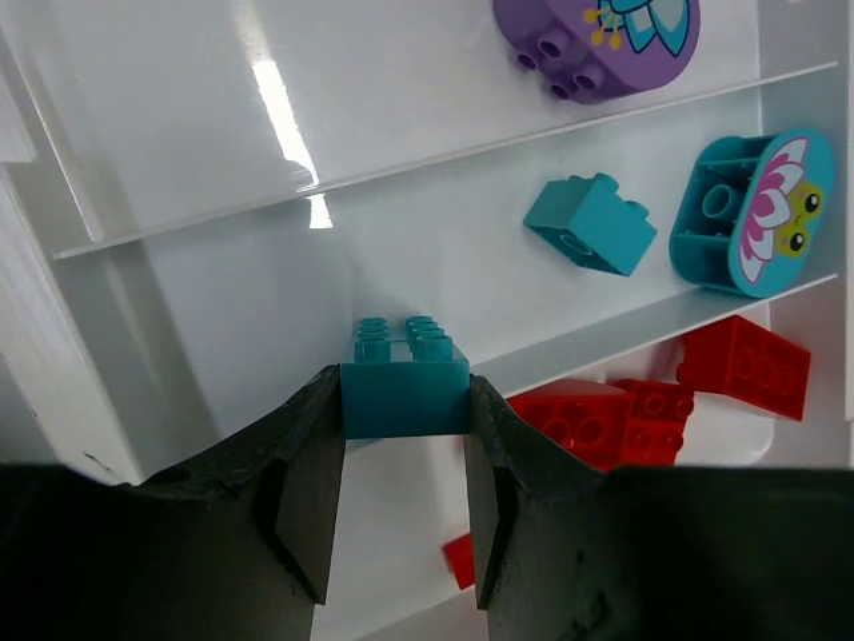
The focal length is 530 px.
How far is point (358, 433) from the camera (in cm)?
13.7
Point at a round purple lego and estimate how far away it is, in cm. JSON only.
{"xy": [599, 40], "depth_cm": 15.8}
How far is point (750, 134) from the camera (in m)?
0.218
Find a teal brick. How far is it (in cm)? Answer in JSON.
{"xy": [589, 223], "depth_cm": 17.1}
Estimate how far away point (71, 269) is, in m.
0.138
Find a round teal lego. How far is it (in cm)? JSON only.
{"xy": [754, 206], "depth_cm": 18.8}
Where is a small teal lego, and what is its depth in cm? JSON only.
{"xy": [404, 382], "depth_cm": 13.6}
